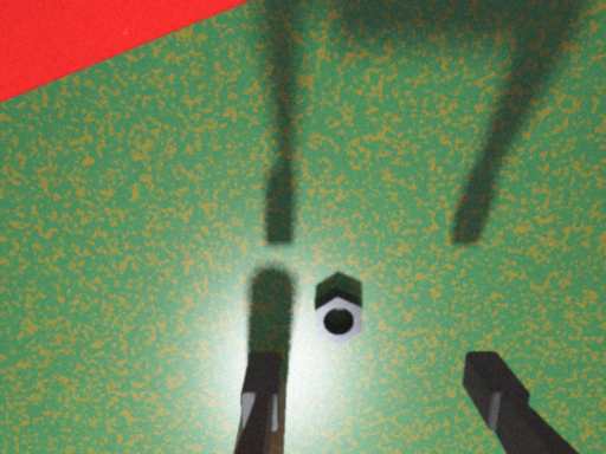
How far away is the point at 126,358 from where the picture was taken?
0.20 m

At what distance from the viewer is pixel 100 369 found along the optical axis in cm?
19.8

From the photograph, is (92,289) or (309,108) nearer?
(309,108)

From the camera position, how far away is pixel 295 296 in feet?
0.62

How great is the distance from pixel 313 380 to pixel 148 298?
0.08 meters

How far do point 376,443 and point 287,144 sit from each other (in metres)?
0.15

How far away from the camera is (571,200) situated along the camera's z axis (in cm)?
17.8

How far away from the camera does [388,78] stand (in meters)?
0.17

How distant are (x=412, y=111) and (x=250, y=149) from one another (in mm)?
65

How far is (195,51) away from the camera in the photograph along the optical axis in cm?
16.2

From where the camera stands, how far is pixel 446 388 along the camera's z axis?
0.20 m

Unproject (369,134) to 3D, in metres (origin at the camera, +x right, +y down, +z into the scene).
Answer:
(0.026, -0.036, 0.170)

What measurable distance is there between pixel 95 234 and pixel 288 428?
0.411 ft

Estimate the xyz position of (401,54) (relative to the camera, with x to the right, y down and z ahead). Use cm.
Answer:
(3.7, -6.4, 16.2)

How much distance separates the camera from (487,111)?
16.8 centimetres

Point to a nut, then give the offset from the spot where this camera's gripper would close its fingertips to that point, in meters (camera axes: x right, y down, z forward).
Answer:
(339, 329), offset (-0.008, -0.004, 0.042)

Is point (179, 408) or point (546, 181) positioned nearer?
point (546, 181)

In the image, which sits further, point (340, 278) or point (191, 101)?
point (340, 278)
